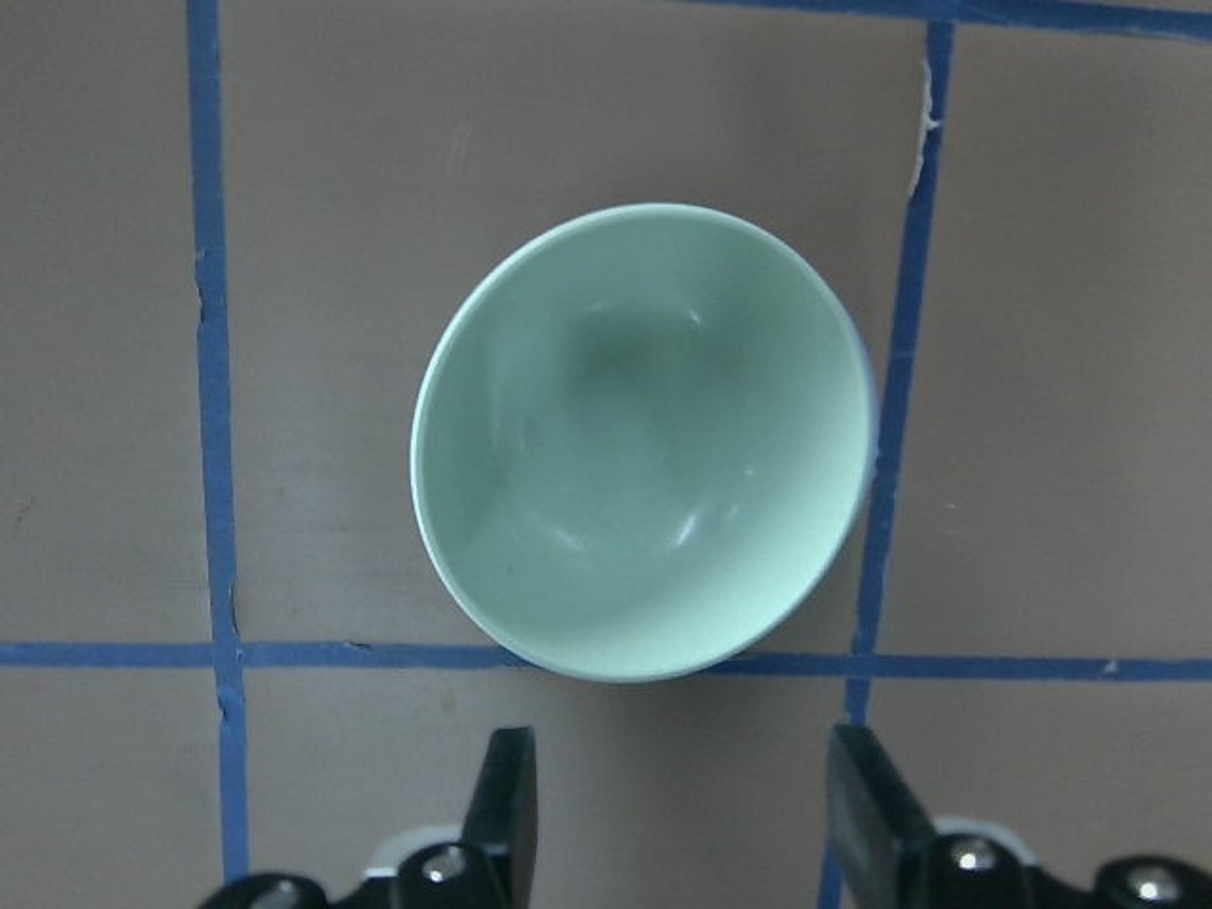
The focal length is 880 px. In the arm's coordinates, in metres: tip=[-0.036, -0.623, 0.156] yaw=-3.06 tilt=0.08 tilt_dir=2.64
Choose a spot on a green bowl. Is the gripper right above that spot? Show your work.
Green bowl: at (646, 417)
Going straight down, the gripper lands at: (621, 559)
Offset right in the picture: about 0.011 m
Offset up in the picture: about 0.047 m
Picture right, in the arm's axes = (cos(yaw), sin(yaw)) = (cos(-3.06), sin(-3.06)) = (-0.997, -0.082)
Picture up, in the arm's axes = (-sin(yaw), cos(yaw)) = (0.082, -0.997)
Move = offset right * picture right + offset up * picture up = 0.011 * (-0.997, -0.082) + 0.047 * (0.082, -0.997) = (-0.007, -0.048) m
New position = tip + move = (-0.036, -0.623) + (-0.007, -0.048) = (-0.043, -0.671) m
Distance to move = sqrt((-0.007)^2 + (-0.048)^2) = 0.049 m
Lined up (within 0.02 m)? 0.049 >= 0.02, so no
